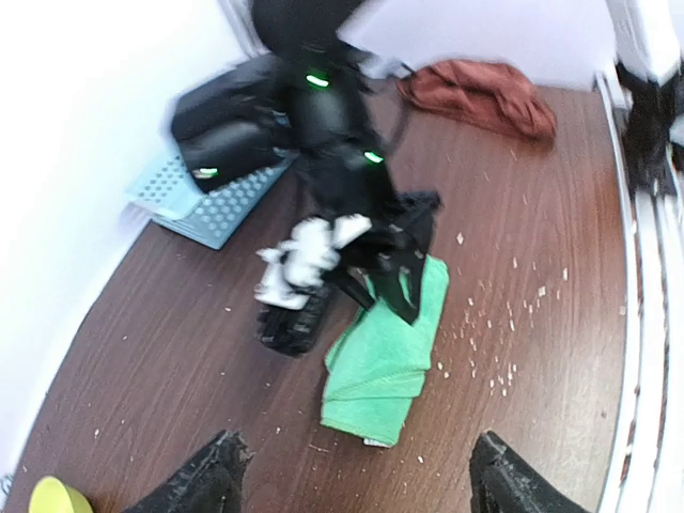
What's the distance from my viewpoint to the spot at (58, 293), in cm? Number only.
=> 45.8
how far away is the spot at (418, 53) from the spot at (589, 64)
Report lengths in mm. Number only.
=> 326
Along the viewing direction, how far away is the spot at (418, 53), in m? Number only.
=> 0.604
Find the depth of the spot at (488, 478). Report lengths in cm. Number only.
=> 7.7
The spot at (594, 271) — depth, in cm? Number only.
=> 30.1
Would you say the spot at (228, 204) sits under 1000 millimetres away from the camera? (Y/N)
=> Y
